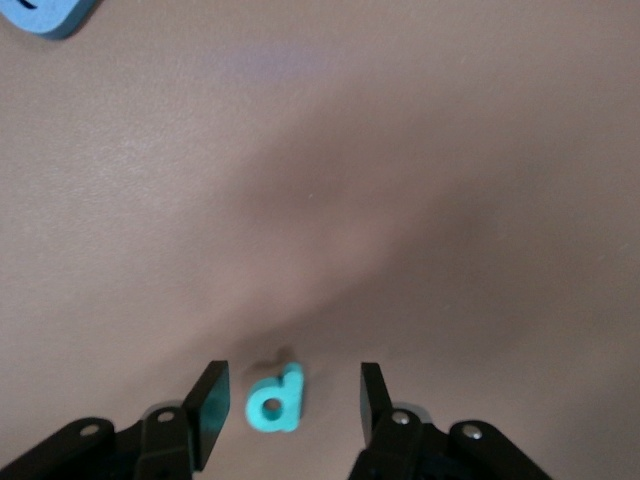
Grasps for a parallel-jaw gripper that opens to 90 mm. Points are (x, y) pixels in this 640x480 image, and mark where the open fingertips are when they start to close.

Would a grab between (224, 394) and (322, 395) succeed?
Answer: Yes

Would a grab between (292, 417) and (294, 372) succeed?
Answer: No

